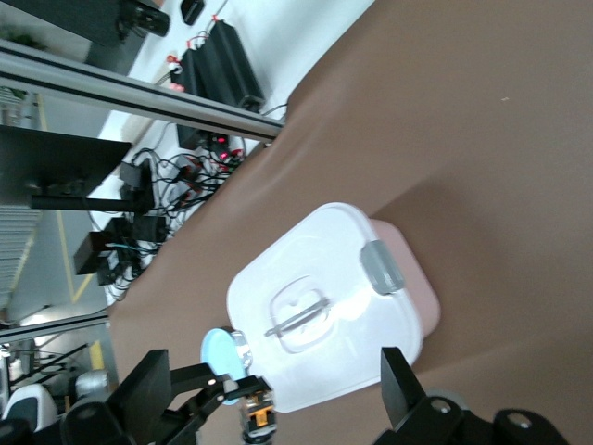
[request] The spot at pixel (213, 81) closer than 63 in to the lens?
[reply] yep
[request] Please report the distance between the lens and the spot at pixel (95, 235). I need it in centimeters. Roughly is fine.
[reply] 129 cm
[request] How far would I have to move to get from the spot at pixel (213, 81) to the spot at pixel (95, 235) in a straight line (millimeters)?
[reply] 789 mm
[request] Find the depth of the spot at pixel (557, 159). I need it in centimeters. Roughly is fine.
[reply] 44 cm
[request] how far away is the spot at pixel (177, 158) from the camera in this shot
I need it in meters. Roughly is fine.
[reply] 1.03 m
